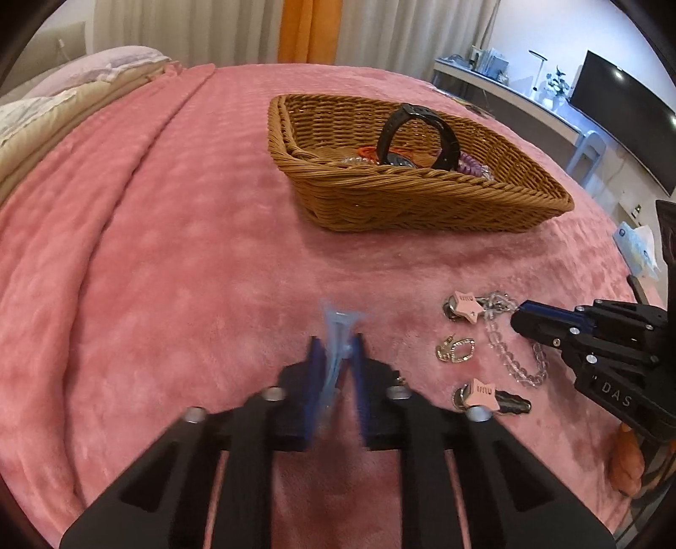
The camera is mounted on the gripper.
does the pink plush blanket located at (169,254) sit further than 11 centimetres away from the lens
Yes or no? Yes.
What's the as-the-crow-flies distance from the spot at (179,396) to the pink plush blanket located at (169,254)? That's roughly 9.2 centimetres.
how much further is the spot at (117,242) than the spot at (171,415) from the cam The spot at (117,242) is 5.3 centimetres farther back.
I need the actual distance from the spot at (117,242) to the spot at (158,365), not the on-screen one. Approximately 11.0 centimetres.
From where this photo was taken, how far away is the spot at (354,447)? 9.4 centimetres.
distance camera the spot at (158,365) Estimated at 10.0 centimetres.
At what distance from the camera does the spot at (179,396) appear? Its depth is about 9.4 centimetres.
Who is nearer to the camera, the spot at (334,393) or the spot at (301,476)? The closer one is the spot at (301,476).
